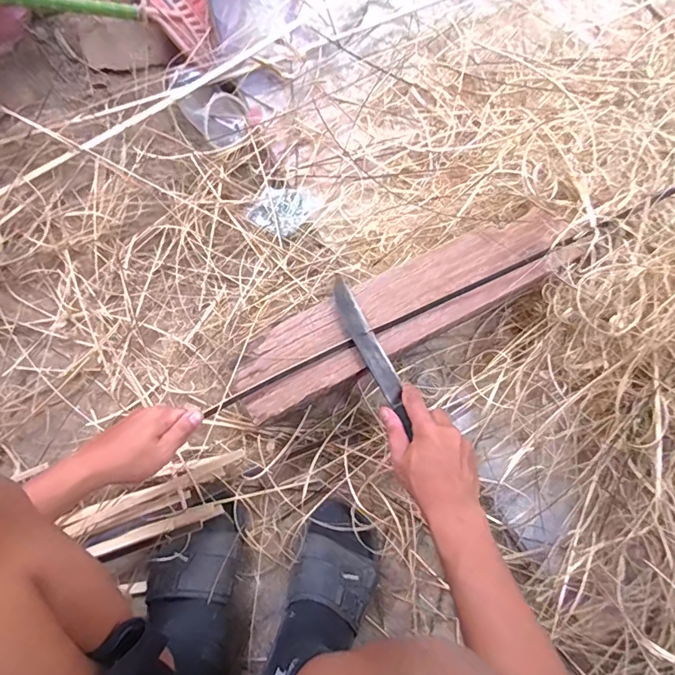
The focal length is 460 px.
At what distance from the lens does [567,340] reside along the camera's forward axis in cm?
64.9

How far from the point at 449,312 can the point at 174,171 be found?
50.5 cm

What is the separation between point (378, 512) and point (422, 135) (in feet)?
2.082

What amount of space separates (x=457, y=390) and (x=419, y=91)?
55.2 centimetres

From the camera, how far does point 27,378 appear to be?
0.675 metres

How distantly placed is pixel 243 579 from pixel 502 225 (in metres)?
0.611

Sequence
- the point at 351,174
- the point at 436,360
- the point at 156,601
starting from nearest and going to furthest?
the point at 156,601, the point at 436,360, the point at 351,174

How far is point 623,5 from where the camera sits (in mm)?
908

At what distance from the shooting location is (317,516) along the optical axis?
24.47 inches

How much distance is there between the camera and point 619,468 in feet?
1.935

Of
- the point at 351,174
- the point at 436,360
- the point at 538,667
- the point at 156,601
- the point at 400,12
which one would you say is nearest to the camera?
the point at 538,667

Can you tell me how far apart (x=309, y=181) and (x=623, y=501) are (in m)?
0.649

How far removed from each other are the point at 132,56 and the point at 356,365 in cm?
70.2

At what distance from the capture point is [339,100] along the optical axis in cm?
83.1

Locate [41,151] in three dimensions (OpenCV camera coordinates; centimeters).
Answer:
(-47.4, -29.7, 73.8)

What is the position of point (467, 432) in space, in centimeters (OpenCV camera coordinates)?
(18.6, 13.5, 65.9)

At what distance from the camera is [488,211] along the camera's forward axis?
2.334 feet

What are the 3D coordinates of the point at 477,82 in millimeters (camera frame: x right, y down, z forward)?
(255, -466, 845)

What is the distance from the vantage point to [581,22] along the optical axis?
901mm

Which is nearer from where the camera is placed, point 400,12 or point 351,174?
point 351,174

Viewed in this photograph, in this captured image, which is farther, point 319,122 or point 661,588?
point 319,122

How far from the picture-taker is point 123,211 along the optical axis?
73.5 centimetres

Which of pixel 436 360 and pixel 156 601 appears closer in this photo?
pixel 156 601
